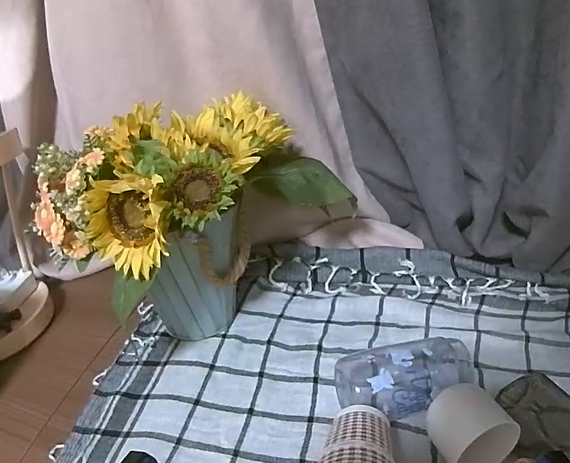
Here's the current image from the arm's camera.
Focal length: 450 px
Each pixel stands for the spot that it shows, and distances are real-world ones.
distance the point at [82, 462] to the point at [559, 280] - 610 mm
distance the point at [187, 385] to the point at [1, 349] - 308 mm
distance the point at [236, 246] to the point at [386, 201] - 248 mm
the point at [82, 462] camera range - 363 mm
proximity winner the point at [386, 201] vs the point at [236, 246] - The point at [236, 246]
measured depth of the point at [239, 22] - 475 mm
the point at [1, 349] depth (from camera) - 522 mm
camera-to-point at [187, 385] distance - 455 mm
